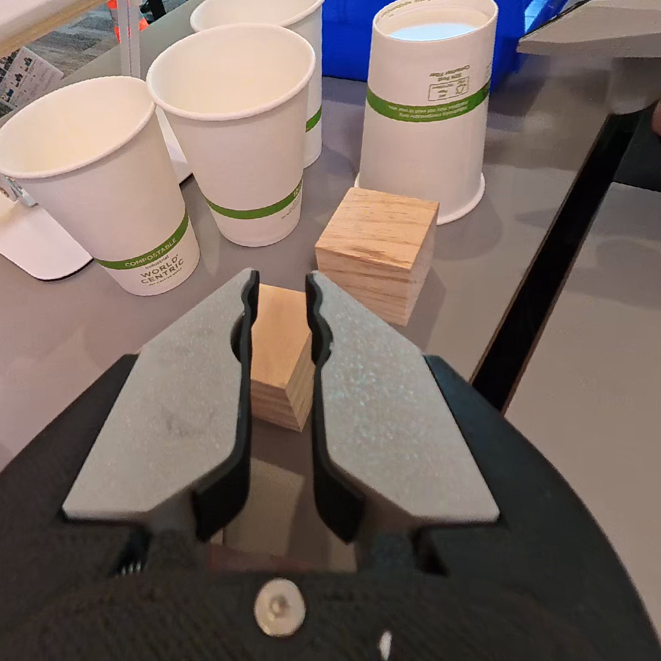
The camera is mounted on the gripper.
What is the depth value of the surface at (541, 570)? (Unit: millimeters) Write numbers in words. sixty-two millimetres
What is the depth value of the surface at (30, 546)? (Unit: millimeters) Write numbers in words. fifty-six millimetres
What is the depth value of the surface at (38, 75)? (Unit: millimeters) Write numbers in words. one thousand seven hundred forty-eight millimetres
What is the depth value of the surface at (637, 90)? (Unit: millimeters) Write numbers in words. two hundred fifteen millimetres
What is the depth value of the surface at (577, 349)? (Unit: millimeters) Write numbers in words. two hundred thirty-three millimetres
What is the depth value of the surface at (120, 112)? (Unit: millimeters) Write numbers in words. two hundred thirty-two millimetres
What's the z-distance of the surface at (227, 420) from the camera? (Unit: millimeters) Write numbers in words. seventy-eight millimetres
